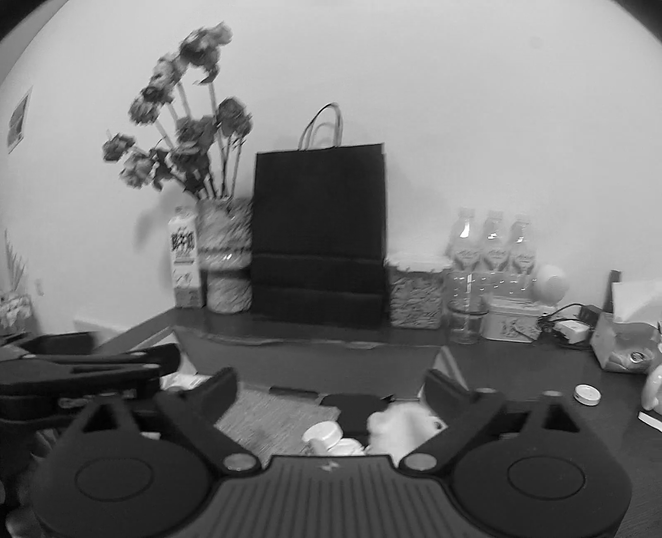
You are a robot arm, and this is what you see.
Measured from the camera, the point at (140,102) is 441 mm away.
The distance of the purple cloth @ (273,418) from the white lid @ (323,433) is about 48 mm.
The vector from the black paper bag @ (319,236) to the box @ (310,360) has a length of 274 mm.
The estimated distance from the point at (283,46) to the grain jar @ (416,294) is 639 mm.
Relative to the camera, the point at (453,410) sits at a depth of 105 mm.
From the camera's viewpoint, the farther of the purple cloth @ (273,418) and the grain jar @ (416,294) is the grain jar.
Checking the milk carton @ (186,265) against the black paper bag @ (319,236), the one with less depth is the black paper bag.
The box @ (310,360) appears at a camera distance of 327 mm.
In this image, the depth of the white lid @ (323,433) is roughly 214 mm.
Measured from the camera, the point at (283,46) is 535 mm away.
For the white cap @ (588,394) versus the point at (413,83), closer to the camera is the white cap @ (588,394).
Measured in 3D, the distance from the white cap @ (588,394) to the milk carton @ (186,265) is 771 mm.
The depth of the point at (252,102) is 592 mm.
